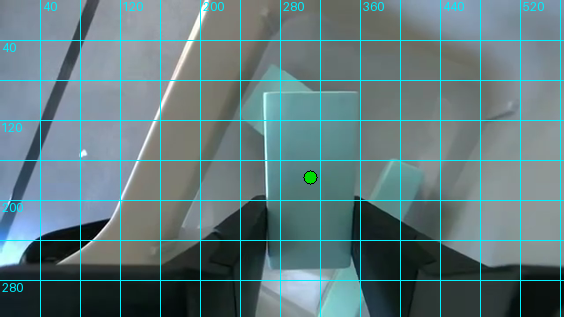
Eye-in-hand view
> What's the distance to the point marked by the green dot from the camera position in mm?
About 94 mm.
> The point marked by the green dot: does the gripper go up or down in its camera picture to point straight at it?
Up.
